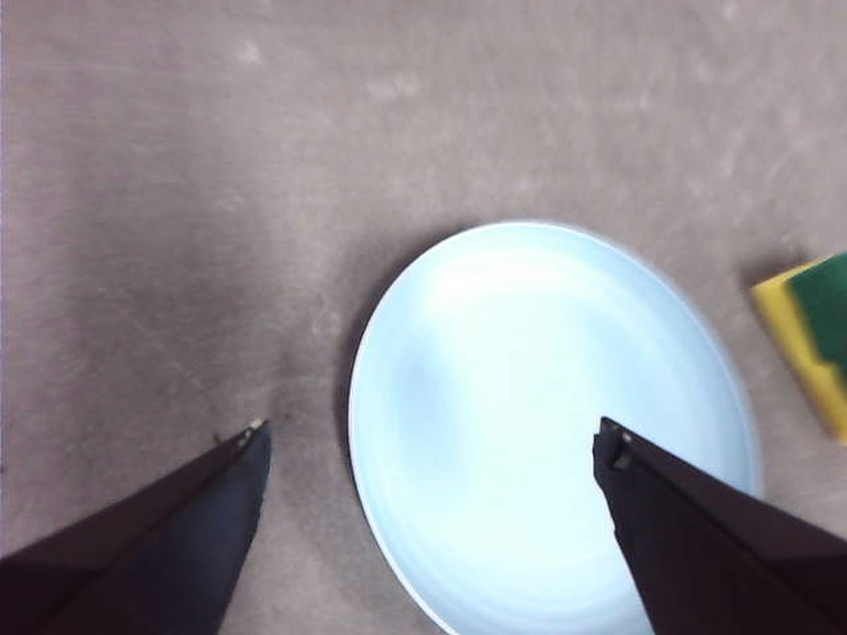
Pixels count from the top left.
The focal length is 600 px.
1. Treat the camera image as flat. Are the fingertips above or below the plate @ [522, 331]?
The fingertips appear below the plate @ [522, 331] in the camera image.
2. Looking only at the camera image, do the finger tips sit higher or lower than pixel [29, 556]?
In the camera image, the finger tips appear higher than pixel [29, 556].
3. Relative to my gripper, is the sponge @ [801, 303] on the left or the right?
Right, judging by the image.
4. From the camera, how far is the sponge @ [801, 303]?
36.3 cm or so.
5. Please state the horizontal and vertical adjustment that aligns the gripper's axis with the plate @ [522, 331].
Move 4.5 cm right and 4.1 cm down.
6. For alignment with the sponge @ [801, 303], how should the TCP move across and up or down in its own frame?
You'd move 22.1 cm right and 4.7 cm down.
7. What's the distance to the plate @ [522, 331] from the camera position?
I'd say 30.5 cm.
